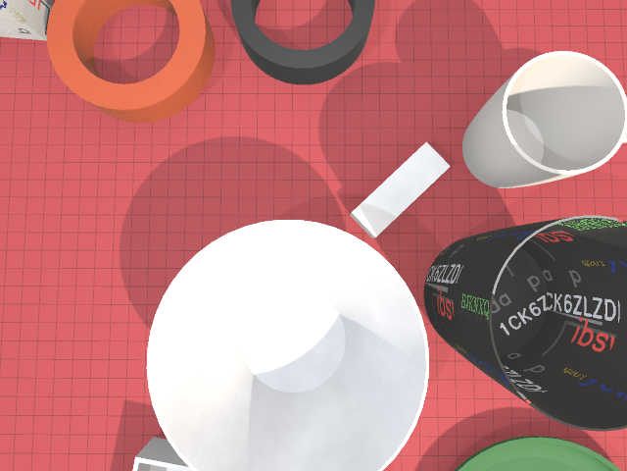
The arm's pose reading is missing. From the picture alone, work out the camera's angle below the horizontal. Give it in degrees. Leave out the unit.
87
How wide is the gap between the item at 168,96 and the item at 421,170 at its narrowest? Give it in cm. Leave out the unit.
14.7
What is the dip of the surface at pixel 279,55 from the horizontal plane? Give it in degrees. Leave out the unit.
0
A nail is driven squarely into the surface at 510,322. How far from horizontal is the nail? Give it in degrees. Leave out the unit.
90
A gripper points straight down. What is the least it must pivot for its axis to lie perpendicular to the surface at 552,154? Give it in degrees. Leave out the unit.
83
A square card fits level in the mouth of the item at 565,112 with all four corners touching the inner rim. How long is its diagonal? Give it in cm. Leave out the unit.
6.7
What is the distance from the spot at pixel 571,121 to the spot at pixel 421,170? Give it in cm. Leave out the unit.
10.2
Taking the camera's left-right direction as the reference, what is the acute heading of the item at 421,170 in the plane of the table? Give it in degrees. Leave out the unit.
43
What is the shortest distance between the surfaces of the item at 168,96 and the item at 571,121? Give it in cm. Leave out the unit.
19.5
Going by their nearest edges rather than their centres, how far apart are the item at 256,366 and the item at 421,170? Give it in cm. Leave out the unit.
3.7
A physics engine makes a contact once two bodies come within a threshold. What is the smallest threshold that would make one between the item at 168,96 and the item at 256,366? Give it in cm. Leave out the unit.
11.5
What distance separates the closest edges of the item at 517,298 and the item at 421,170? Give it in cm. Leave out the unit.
4.1
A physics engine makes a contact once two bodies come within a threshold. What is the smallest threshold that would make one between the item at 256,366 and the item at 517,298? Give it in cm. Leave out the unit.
1.6
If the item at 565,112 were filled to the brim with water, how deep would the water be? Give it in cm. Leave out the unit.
6.4
